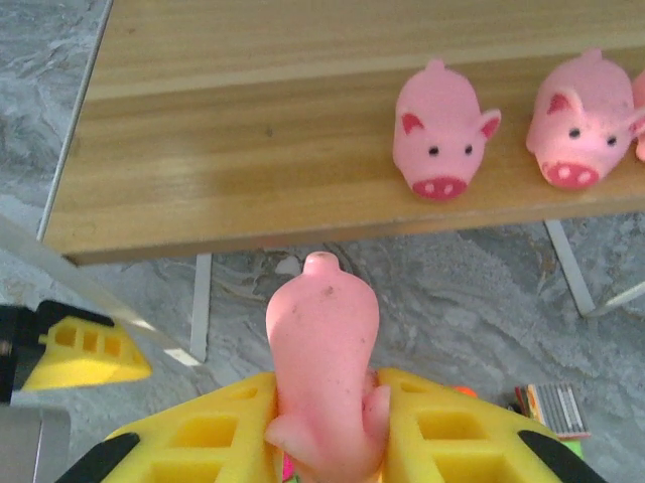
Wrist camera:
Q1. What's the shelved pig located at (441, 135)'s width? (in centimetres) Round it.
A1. 3 centimetres wide.

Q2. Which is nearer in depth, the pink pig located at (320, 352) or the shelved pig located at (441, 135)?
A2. The pink pig is closer.

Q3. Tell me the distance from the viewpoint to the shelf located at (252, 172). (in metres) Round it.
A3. It's 0.15 metres away.

